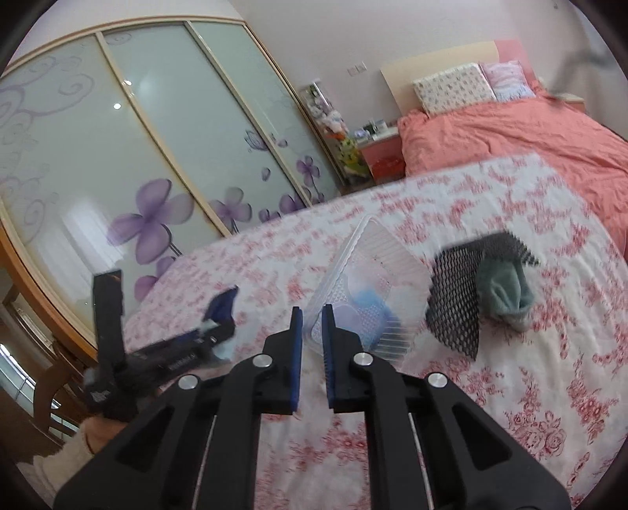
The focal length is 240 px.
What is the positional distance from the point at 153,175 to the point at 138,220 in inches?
9.22

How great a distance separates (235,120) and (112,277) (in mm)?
1647

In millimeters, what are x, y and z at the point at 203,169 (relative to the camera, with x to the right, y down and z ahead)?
(-604, -478, 1177)

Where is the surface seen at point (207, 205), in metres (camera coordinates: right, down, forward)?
(-0.532, -0.258, 1.128)

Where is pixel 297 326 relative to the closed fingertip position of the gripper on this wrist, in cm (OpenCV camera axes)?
(-0.8, -0.5, -2.5)

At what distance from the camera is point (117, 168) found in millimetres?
732

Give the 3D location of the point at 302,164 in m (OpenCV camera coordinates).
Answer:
(-0.084, -0.782, 1.970)

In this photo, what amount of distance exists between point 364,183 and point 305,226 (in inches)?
80.77

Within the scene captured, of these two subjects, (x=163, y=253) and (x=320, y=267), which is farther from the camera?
(x=163, y=253)

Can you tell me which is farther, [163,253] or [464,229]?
[163,253]

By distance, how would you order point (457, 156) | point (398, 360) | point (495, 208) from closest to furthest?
point (398, 360), point (495, 208), point (457, 156)

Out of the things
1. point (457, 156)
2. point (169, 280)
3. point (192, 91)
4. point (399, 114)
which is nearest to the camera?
point (169, 280)

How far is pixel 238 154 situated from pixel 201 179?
37.7 centimetres

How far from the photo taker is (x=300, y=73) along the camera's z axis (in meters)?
1.902

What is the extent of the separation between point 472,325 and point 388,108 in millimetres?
2357

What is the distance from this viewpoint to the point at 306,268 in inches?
13.99

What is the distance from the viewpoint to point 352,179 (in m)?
2.366

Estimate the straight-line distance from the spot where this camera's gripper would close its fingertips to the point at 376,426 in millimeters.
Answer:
80

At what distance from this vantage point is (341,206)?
0.456 meters

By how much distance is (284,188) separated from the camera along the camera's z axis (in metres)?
1.755

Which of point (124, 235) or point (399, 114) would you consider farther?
point (399, 114)

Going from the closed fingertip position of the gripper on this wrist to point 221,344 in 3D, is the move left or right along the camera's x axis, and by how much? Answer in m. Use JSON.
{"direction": "left", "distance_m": 0.093}

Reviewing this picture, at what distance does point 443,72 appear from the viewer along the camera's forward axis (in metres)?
1.330

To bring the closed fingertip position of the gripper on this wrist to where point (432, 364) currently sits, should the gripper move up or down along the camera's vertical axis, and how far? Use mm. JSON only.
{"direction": "down", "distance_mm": 48}

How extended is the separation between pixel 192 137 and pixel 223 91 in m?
0.564

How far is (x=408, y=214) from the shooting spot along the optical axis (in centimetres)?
32.7

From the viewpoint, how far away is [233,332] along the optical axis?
241mm
